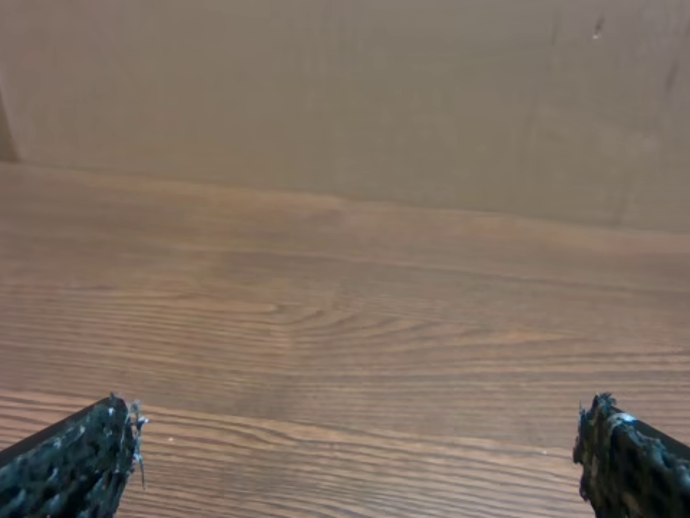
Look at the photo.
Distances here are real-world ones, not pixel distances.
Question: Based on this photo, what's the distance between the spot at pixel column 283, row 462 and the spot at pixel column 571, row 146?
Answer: roughly 49.9cm

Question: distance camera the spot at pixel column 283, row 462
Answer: roughly 27.6cm

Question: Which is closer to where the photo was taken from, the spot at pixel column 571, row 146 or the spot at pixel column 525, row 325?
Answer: the spot at pixel column 525, row 325

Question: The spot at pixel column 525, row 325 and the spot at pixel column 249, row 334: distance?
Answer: roughly 23.5cm

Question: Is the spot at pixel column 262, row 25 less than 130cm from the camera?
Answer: yep

